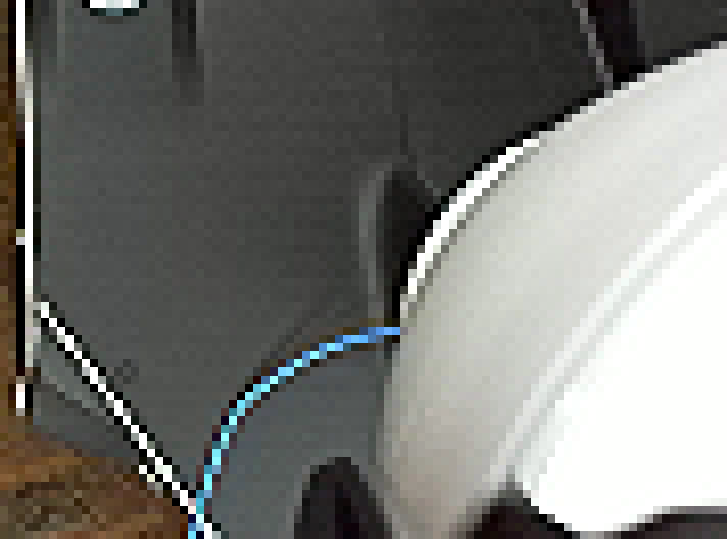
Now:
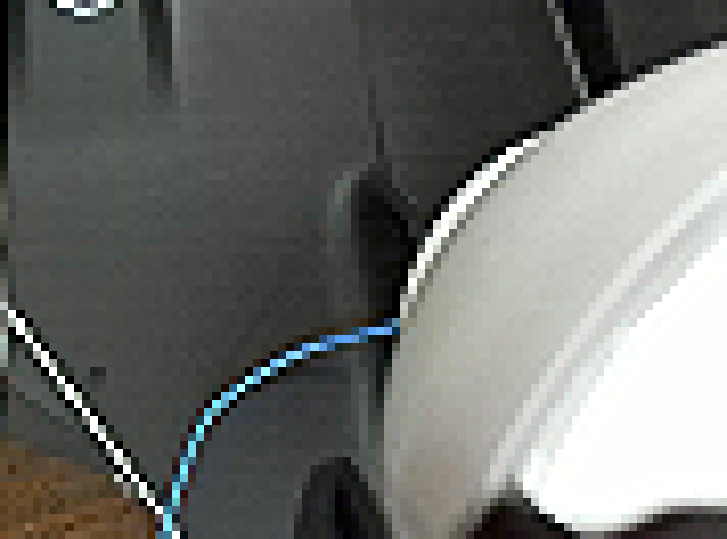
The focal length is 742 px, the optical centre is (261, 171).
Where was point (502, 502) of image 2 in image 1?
on the gripper
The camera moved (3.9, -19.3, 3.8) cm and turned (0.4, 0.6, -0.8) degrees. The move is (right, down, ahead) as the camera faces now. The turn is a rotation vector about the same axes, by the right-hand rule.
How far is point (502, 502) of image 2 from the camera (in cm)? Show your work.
In image 1: it moves with the camera, so can't triangulate
Depth by eye ≈ 11.9 cm
